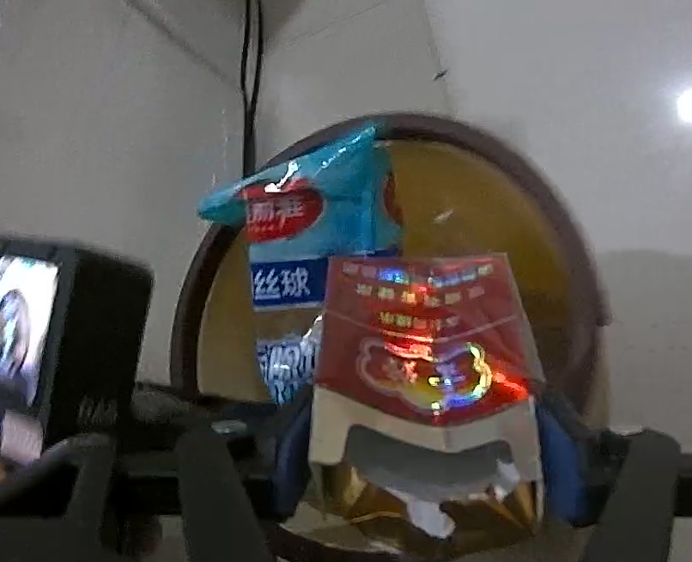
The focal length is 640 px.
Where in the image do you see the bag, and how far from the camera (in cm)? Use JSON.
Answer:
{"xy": [315, 214], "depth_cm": 33.4}

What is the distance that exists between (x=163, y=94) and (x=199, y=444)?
23.28 inches

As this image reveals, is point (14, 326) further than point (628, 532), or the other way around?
point (14, 326)

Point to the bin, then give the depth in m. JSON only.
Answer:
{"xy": [555, 214], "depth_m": 0.285}

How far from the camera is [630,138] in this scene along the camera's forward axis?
540 mm

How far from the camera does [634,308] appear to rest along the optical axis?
0.500 meters

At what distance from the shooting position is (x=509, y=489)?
0.360 ft

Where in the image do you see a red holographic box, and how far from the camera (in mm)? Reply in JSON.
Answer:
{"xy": [427, 345], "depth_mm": 135}

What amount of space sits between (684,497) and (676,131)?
1.741 feet

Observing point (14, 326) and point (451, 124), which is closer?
point (14, 326)

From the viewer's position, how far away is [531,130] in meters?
0.595

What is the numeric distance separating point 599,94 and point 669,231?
160 mm

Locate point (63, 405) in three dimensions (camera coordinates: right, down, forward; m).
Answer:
(-0.090, 0.039, 0.185)

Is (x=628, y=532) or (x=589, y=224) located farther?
(x=589, y=224)

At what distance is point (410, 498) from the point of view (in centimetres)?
11.2

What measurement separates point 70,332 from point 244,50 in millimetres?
676

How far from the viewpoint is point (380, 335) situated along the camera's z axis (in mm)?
140

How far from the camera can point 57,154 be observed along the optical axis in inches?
18.92

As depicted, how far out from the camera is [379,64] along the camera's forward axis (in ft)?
2.337

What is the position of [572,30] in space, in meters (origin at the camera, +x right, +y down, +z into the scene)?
(0.232, -0.262, 0.602)
